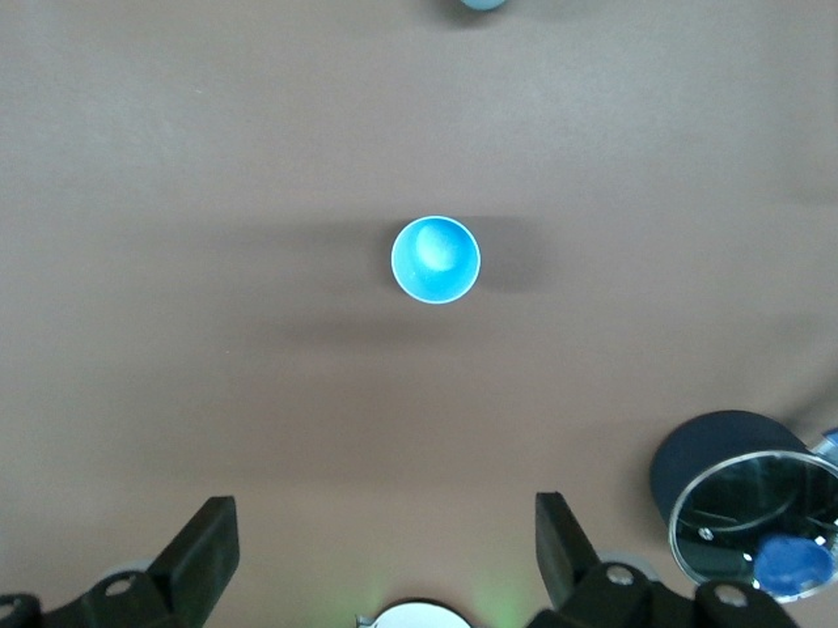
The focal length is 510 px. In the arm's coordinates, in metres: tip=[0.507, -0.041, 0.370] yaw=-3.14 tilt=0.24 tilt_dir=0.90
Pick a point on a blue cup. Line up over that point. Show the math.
Blue cup: at (435, 261)
Where the gripper would land: (457, 280)
Gap right in the picture ≈ -0.024 m
Gap up in the picture ≈ 0.010 m
Picture right, in the arm's axes = (cos(yaw), sin(yaw)) = (cos(-3.14), sin(-3.14)) = (-1.000, -0.002)
Picture up, in the arm's axes = (-sin(yaw), cos(yaw)) = (0.002, -1.000)
Move = gap right × picture right + gap up × picture up = -0.024 × (-1.000, -0.002) + 0.010 × (0.002, -1.000) = (0.024, -0.010) m
Goal = tip + move = (0.507, -0.041) + (0.024, -0.010) = (0.531, -0.051) m
Distance to move = √(0.024² + (-0.010)²) = 0.026 m
Lined up before moving (within 0.02 m)? 0.026 ≥ 0.02, so no
